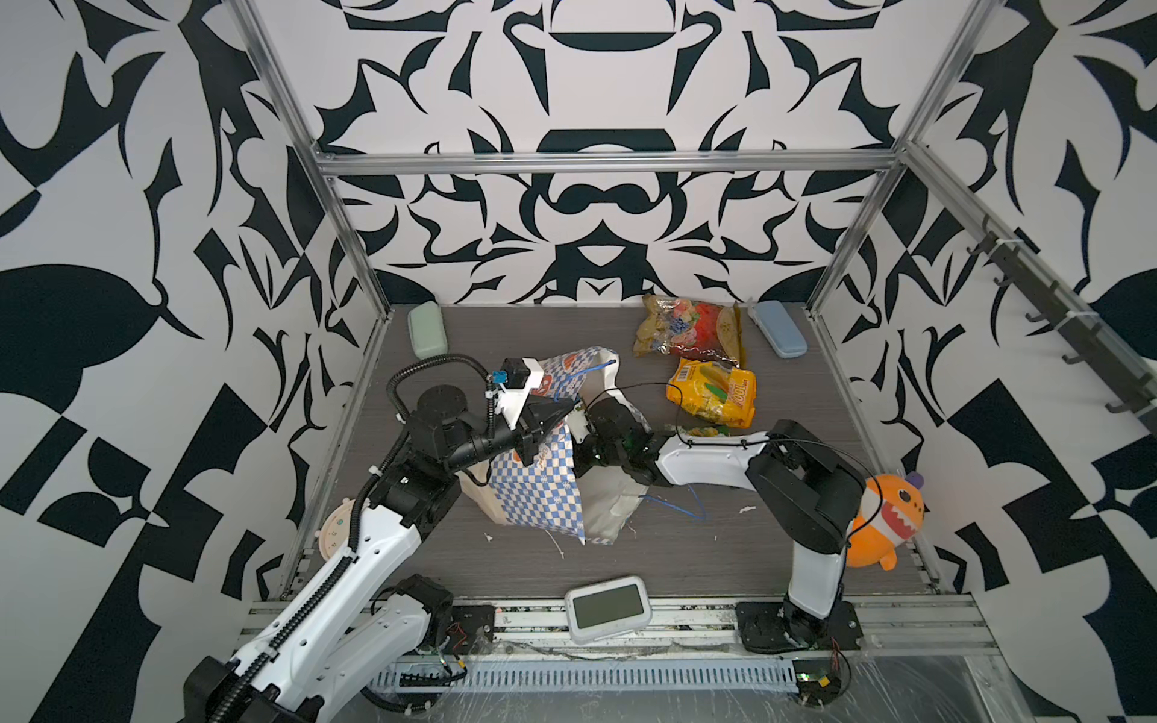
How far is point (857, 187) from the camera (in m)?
1.006
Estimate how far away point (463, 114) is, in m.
0.890
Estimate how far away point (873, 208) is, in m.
1.021
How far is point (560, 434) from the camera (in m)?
0.667
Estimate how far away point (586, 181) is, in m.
1.008
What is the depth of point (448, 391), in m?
0.552
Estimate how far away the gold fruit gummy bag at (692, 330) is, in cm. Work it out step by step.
Real size ≈ 25.2 cm
Edge pixels: (640, 324), (744, 335)
Size in the image = √((744 − 640)² + (335 − 324)²) = 105 px
Focal length ≈ 460 px
Distance = focal length × real size ÷ size in the image = 460 × 25.2 ÷ 105 = 110.4 cm
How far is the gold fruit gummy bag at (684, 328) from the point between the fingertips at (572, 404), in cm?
53.0
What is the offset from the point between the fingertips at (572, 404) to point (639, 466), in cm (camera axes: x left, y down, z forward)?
-10.3, 9.8, 2.6
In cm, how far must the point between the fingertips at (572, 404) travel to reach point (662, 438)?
15.5
